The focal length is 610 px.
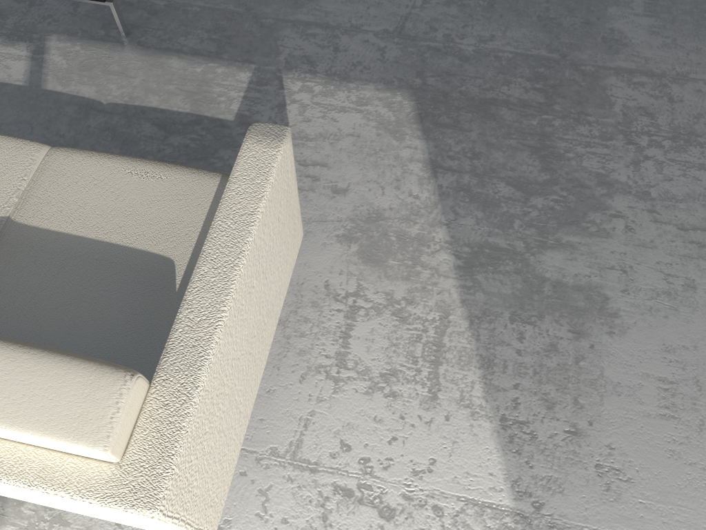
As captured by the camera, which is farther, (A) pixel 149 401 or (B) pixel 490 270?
(B) pixel 490 270

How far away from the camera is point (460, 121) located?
2088mm

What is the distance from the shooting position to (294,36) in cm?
229

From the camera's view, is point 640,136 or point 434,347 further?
point 640,136

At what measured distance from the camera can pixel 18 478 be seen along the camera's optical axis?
0.95 m

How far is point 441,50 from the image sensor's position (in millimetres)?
2254

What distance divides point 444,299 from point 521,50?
1085mm

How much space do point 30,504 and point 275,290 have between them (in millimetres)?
795

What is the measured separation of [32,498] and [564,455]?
3.95 ft

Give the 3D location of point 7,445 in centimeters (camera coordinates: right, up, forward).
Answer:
(-55, -29, 97)

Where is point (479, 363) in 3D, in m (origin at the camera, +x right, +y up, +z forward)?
(0.34, -0.27, 1.66)

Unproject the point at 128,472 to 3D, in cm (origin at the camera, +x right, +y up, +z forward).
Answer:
(-35, -32, 95)

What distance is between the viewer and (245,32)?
2297 mm

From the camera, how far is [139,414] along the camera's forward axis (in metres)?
1.00

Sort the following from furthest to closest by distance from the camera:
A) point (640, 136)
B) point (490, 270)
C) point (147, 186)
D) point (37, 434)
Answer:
1. point (640, 136)
2. point (490, 270)
3. point (147, 186)
4. point (37, 434)

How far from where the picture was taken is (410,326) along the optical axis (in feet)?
5.63

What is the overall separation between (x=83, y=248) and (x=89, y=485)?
623 mm

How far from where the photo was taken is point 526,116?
2.10 metres

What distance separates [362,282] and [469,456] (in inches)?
22.1

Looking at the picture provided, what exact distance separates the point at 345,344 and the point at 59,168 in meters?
0.86

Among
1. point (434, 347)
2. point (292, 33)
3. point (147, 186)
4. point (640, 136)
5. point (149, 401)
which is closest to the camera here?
point (149, 401)

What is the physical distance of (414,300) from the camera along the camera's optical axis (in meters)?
1.76

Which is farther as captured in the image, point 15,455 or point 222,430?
point 222,430
